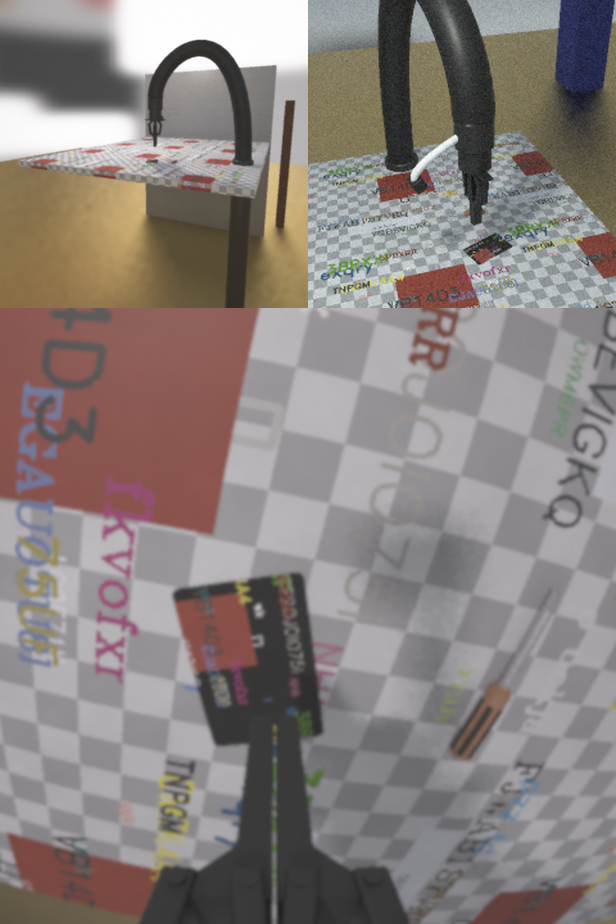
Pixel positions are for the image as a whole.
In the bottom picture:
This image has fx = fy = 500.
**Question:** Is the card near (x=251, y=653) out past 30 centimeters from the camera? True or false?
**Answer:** False.

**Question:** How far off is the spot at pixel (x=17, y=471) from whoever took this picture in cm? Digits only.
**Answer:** 16.8

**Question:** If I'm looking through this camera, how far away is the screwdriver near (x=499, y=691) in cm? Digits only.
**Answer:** 22.0

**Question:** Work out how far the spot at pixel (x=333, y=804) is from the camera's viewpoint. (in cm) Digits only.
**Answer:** 26.3

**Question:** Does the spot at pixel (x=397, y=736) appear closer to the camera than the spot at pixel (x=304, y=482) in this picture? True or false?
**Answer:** False.

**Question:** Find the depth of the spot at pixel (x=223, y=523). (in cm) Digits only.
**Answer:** 18.5

